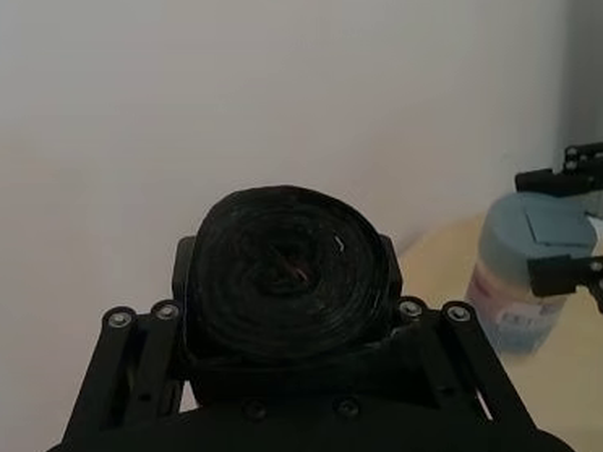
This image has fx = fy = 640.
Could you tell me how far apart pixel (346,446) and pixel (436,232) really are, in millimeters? 427 mm.
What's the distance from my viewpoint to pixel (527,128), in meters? 0.660 m.
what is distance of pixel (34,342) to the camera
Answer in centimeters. 28.9 cm.
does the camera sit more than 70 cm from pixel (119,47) No.
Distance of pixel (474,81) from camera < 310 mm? No.
